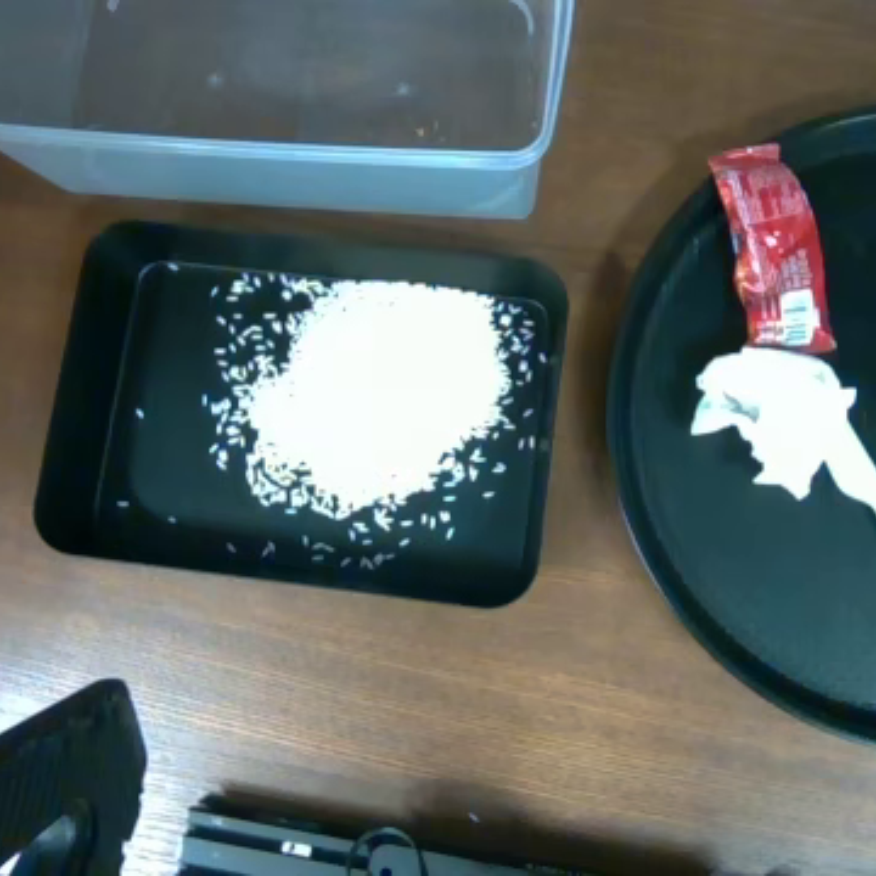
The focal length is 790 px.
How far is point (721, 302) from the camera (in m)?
0.458
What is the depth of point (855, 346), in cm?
45.4
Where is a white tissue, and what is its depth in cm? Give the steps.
Pixel: (775, 392)
Opposite edges: (701, 372), (828, 444)
Size in the image = sqrt((828 - 701)**2 + (444 - 372)**2) = 146 px
Actual size ~ 7.7 cm
Depth = focal length * actual size / size in the image = 790 * 7.7 / 146 = 41.7 cm
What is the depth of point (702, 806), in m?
0.422
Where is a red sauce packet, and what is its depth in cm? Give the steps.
Pixel: (779, 271)
Opposite edges: (753, 146), (795, 349)
Size in the image = sqrt((795 - 753)**2 + (349 - 146)**2) = 207 px
Actual size ~ 11.9 cm
Depth = focal length * actual size / size in the image = 790 * 11.9 / 207 = 45.4 cm
